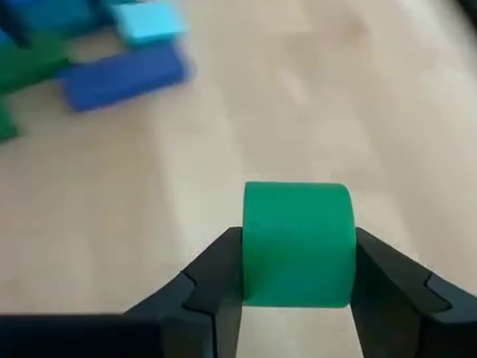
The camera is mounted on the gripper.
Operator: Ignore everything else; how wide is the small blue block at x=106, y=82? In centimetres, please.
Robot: Side to side, the width of the small blue block at x=106, y=82 is about 2.9 centimetres.
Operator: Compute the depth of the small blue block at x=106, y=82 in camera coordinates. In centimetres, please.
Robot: The small blue block at x=106, y=82 has a depth from the camera of 21.1 centimetres.
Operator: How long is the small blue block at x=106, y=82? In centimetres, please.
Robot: The actual length of the small blue block at x=106, y=82 is close to 7.2 centimetres.
